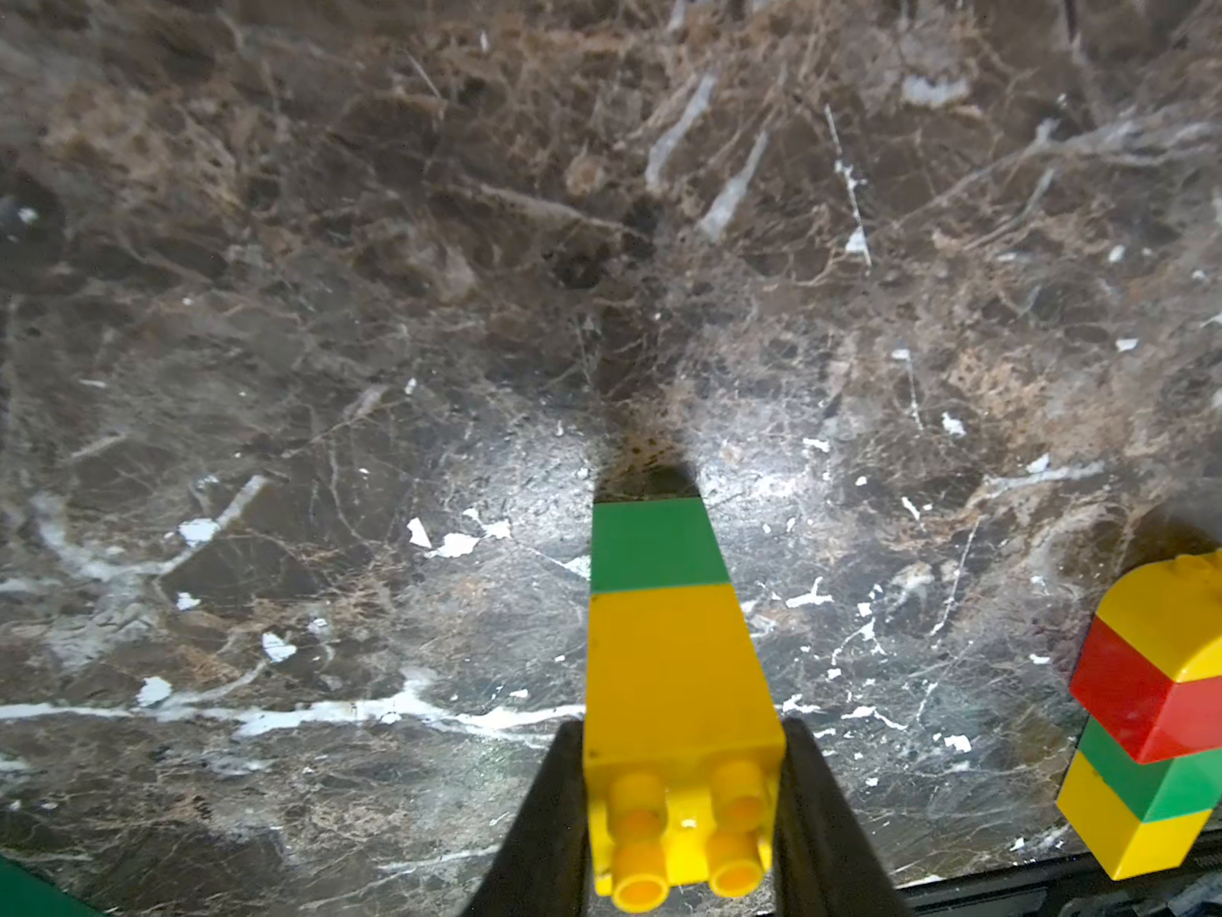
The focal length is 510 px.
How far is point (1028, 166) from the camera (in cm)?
12.4
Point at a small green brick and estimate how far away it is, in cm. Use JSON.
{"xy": [1175, 788], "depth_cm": 19.3}
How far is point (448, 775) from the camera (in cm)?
18.2
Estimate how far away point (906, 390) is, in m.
0.144
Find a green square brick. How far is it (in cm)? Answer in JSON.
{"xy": [655, 549], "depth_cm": 12.5}
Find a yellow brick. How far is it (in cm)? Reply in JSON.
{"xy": [1134, 848], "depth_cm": 20.9}
